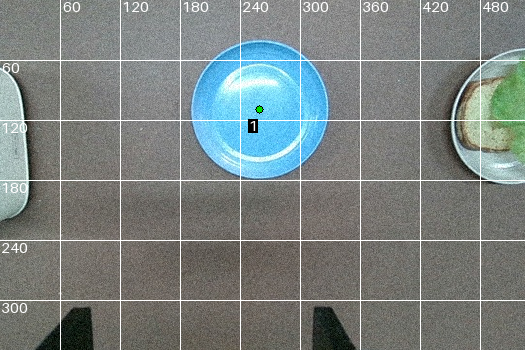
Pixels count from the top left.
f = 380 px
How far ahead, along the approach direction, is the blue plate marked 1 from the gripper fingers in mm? 409
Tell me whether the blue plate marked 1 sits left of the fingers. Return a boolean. false
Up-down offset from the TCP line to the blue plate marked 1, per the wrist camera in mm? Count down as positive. -122
